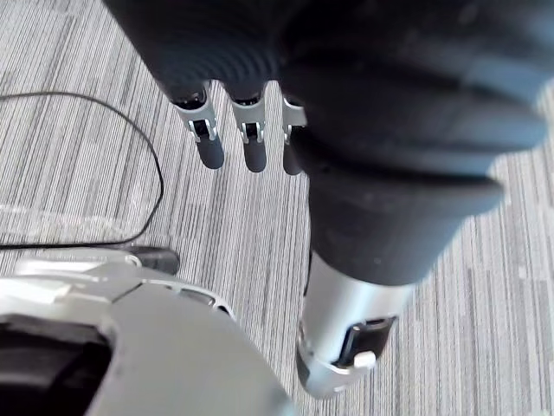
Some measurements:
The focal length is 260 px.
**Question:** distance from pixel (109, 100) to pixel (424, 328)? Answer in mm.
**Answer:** 914mm

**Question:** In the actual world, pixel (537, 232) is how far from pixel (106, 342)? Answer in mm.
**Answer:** 1181mm

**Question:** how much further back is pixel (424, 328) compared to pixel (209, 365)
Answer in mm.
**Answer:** 563mm

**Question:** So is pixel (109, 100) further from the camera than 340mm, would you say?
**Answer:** yes

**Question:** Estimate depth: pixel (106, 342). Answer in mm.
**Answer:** 125mm

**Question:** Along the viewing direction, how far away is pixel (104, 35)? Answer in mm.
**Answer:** 581mm

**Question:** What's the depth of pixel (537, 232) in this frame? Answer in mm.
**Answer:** 870mm

